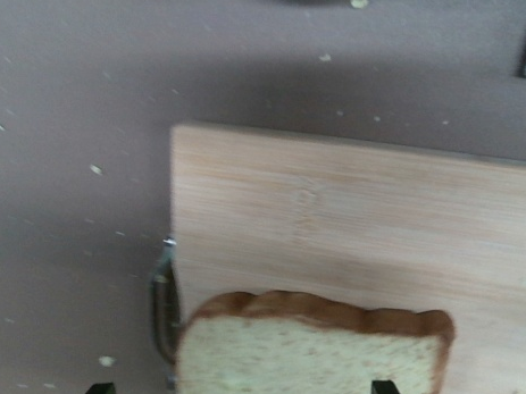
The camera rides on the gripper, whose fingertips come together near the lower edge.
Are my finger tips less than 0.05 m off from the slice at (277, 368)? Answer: nope
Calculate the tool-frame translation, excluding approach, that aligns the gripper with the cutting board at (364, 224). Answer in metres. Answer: right: 0.055 / up: 0.056
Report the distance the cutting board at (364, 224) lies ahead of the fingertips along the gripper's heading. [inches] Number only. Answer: 2.3
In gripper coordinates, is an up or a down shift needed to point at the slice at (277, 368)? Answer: down
